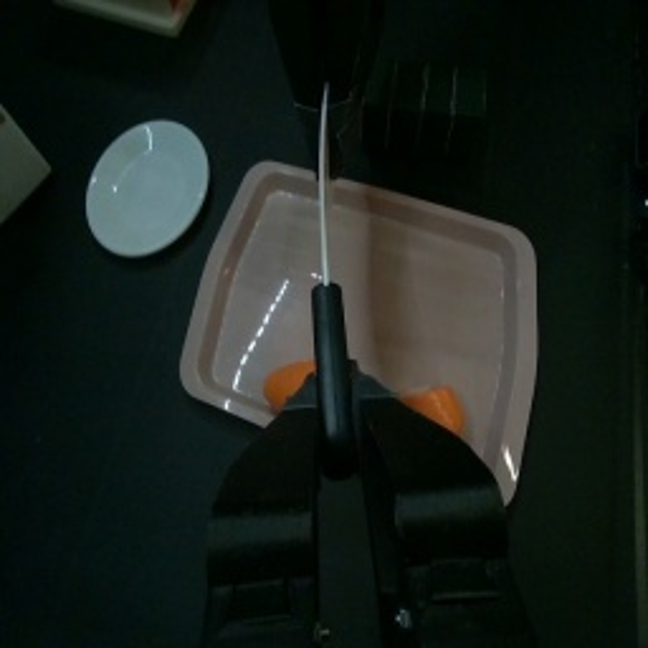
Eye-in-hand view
what depth is the surface at column 575, row 69 at
Options: 325 millimeters | 510 millimeters
325 millimeters
What distance is the surface at column 530, row 292 from the camera at?
Options: 401 millimeters | 108 millimeters | 259 millimeters | 167 millimeters
259 millimeters
Estimate depth: the surface at column 284, row 282.
Options: 284 millimeters | 499 millimeters
284 millimeters
680 millimeters: is the surface at column 193, row 229 farther than that from the camera?
Options: No | Yes
No
Depth estimate for the surface at column 256, row 315, please.
Options: 1261 millimeters | 592 millimeters | 278 millimeters | 2686 millimeters
278 millimeters
Hey, which is nearer the camera, the surface at column 158, row 553 or the surface at column 527, row 211?
Options: the surface at column 527, row 211 | the surface at column 158, row 553
the surface at column 158, row 553
how far apart the surface at column 284, row 282 and the surface at column 575, row 69
Options: 276 millimeters | 128 millimeters | 595 millimeters
276 millimeters
Can you estimate how far the surface at column 527, row 211 is from the surface at column 530, row 292?
Options: 125 millimeters | 38 millimeters | 57 millimeters | 84 millimeters
57 millimeters
